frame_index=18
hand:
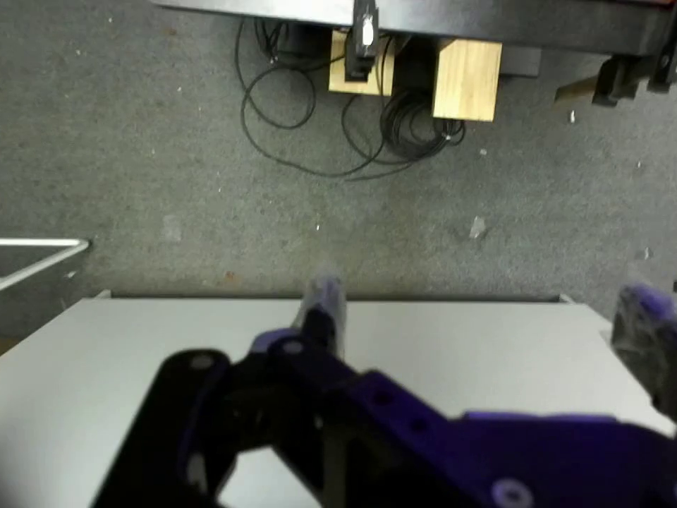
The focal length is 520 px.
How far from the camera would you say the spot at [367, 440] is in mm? Roughly 88 mm from the viewpoint.
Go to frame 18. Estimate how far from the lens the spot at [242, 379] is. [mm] The depth is 113 mm.
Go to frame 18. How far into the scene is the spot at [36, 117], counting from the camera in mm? It's roughly 1040 mm from the lens.
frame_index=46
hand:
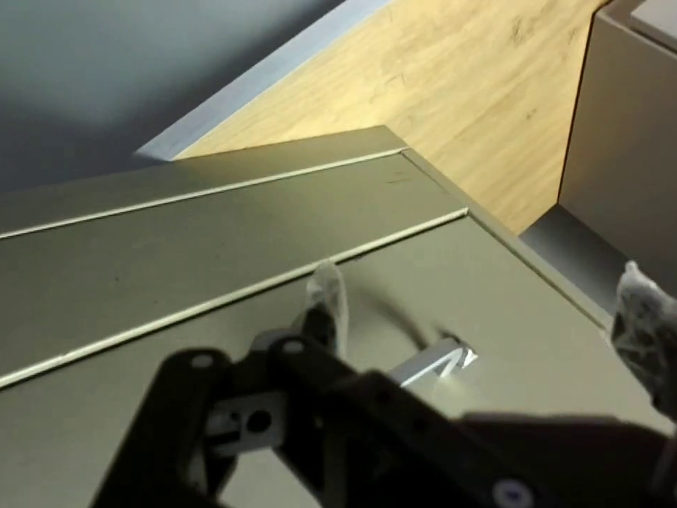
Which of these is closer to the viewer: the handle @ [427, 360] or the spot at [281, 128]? Pretty sure it's the handle @ [427, 360].
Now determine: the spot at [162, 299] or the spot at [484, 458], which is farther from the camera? It would be the spot at [162, 299].
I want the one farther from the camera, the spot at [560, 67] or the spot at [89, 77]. The spot at [560, 67], by depth.
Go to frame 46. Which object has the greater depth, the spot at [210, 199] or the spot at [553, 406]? The spot at [210, 199] is more distant.
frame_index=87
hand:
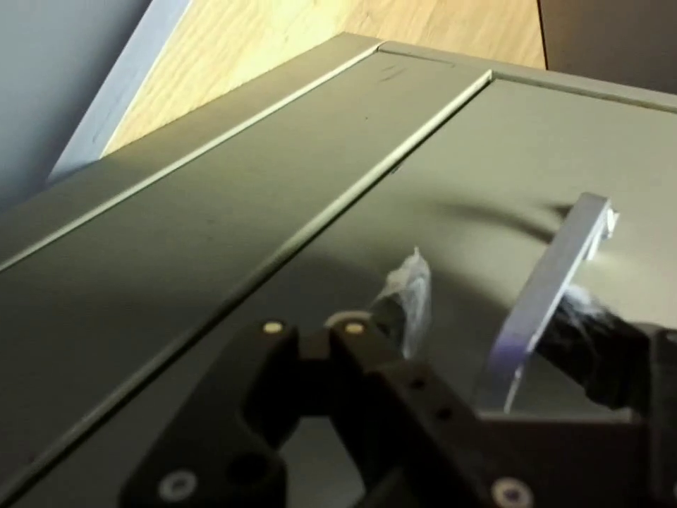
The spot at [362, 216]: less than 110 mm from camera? no
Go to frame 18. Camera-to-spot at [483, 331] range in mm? It's roughly 932 mm from the lens.
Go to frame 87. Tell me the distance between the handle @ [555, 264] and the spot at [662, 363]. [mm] Around 49 mm.
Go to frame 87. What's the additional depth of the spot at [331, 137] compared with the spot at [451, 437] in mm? 194 mm behind.
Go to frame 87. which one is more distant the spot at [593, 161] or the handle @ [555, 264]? The spot at [593, 161], it's more distant.
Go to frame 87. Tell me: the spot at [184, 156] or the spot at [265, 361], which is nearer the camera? The spot at [265, 361] is the nearer one.
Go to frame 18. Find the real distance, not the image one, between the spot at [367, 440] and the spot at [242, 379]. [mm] Approximately 36 mm.
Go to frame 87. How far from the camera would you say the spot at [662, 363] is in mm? About 100 mm.
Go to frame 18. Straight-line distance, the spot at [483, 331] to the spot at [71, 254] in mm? Around 799 mm.
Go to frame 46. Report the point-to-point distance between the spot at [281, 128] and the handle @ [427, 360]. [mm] My estimate is 237 mm.
